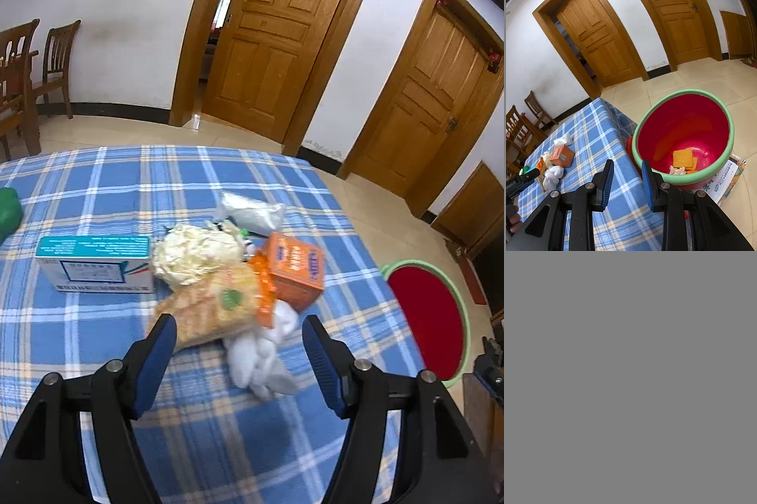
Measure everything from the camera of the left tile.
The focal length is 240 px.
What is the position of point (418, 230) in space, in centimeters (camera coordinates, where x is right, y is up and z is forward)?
(144.2, 18.7, 168.1)

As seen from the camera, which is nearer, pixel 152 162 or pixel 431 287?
pixel 152 162

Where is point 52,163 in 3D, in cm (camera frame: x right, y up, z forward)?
(-28.5, 13.0, 23.5)

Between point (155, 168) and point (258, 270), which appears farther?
point (155, 168)

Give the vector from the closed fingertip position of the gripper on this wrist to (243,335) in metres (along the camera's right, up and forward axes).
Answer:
(0.001, -0.014, 0.011)

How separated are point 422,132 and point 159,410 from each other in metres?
2.31

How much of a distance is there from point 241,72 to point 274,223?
1.86 meters

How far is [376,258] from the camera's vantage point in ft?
4.01

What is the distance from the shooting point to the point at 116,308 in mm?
160

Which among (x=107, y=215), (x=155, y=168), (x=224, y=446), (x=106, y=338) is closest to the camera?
(x=224, y=446)

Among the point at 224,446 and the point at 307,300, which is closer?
the point at 224,446

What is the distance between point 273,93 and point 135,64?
1065mm

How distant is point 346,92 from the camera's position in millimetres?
1220

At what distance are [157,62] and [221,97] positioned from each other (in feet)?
2.12

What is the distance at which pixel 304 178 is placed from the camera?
1.204 ft

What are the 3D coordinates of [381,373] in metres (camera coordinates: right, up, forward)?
(0.046, -0.042, 0.067)

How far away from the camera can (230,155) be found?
1.137ft

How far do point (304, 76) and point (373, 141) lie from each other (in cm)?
77.3

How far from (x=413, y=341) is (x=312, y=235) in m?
0.18

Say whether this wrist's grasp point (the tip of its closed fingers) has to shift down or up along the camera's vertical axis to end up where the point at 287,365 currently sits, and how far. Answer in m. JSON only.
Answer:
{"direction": "down", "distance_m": 0.052}

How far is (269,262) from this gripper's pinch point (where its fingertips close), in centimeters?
5.6

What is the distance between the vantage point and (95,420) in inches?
1.68

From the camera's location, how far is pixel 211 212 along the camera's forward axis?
255 millimetres

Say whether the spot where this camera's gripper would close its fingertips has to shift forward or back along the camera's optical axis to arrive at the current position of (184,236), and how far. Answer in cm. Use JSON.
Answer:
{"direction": "forward", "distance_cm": 3.1}

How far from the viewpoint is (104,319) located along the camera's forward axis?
0.15 meters

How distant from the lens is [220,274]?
0.14 metres

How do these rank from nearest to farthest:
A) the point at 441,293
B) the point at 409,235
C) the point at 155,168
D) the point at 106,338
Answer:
1. the point at 106,338
2. the point at 155,168
3. the point at 441,293
4. the point at 409,235
